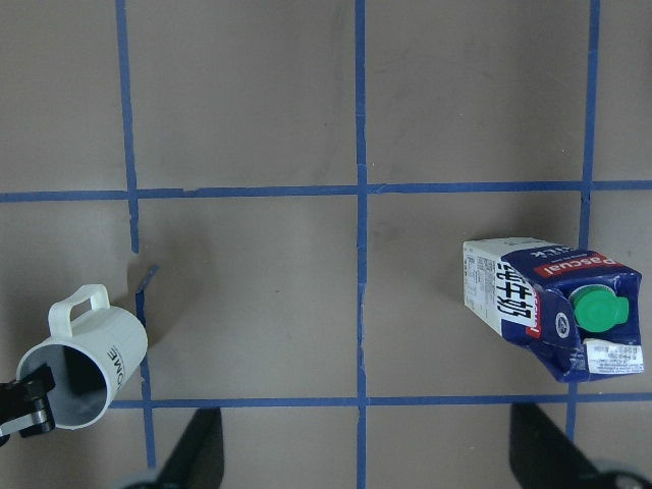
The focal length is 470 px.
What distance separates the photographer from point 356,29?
0.478 metres

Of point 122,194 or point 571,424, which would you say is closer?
point 122,194

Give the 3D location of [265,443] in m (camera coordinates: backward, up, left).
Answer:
(-0.547, -0.230, 0.072)

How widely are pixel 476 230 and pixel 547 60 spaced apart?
18.6 centimetres

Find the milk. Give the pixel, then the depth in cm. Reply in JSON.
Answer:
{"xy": [550, 305], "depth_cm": 34.6}

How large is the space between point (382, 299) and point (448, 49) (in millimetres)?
268

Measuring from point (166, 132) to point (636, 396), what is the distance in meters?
0.596

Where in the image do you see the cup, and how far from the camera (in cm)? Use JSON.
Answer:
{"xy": [90, 351], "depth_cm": 41.5}

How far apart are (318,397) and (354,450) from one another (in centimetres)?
7.7

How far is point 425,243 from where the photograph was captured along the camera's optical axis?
0.511 meters

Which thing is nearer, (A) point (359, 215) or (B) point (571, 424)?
(A) point (359, 215)

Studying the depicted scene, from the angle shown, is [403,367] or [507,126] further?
[403,367]

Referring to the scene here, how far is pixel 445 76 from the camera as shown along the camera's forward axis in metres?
0.485

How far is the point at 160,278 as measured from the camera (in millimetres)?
519

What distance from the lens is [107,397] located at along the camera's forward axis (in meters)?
0.422

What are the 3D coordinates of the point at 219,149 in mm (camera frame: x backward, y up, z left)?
(-497, 100, 114)

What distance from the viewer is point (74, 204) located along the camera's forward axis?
1.664 feet

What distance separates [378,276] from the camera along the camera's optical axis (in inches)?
20.34

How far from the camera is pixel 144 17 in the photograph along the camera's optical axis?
47.8 centimetres
